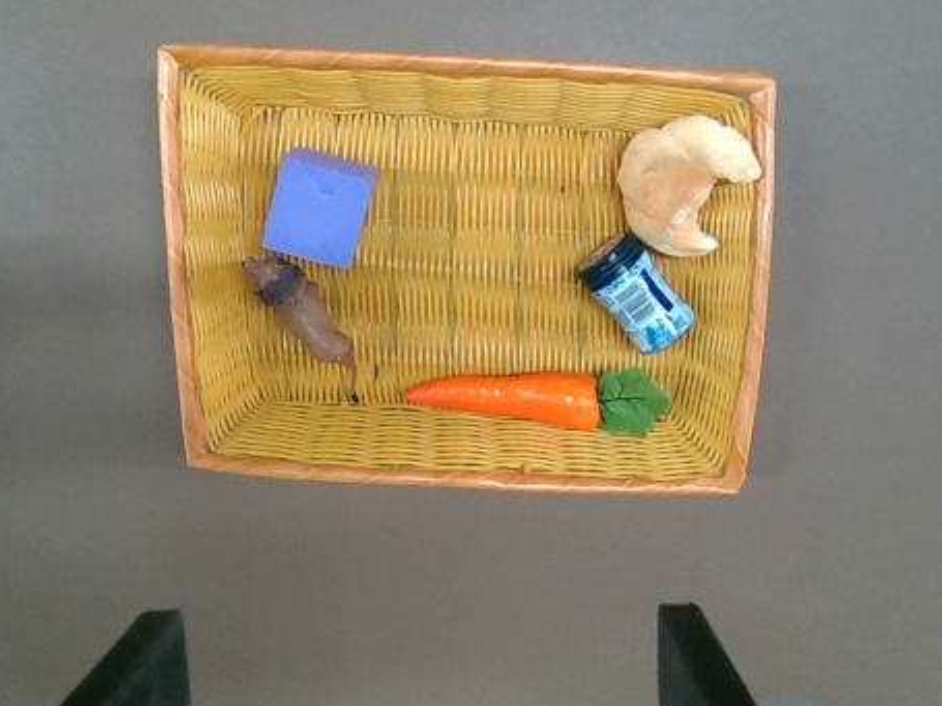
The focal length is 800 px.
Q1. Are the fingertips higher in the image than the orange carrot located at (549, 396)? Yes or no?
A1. No.

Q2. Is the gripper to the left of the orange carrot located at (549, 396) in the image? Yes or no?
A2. yes

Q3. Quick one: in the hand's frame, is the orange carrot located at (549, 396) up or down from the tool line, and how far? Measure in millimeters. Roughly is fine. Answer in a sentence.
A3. The up/down move of the end effector in its own frame that lines it up with the orange carrot located at (549, 396) is 40 millimeters down.

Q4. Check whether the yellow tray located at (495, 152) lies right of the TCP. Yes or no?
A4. yes

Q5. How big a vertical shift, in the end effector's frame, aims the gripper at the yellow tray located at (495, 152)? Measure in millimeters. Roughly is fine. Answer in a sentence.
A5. In the gripper's frame, the yellow tray located at (495, 152) sits relative to its pointing line, up or down, at 136 millimeters up.

